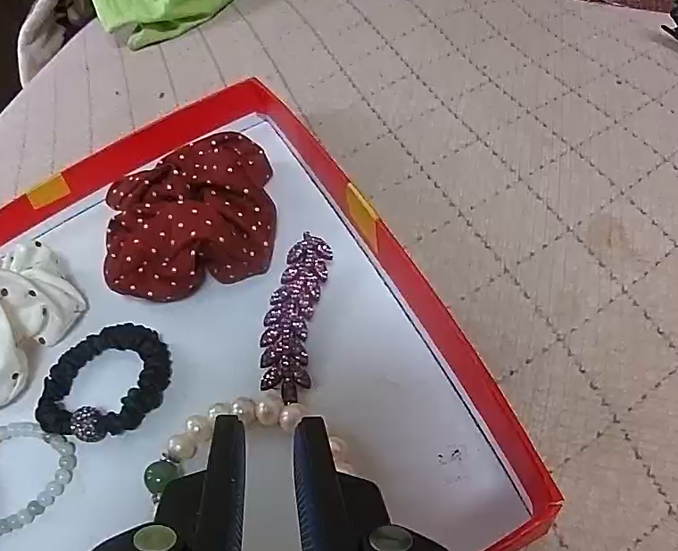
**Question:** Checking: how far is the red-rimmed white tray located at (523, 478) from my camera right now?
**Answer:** About 13.6cm.

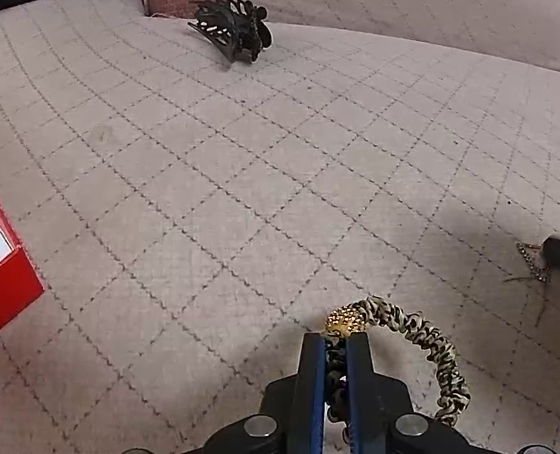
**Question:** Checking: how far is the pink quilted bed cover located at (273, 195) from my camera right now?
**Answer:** About 21.9cm.

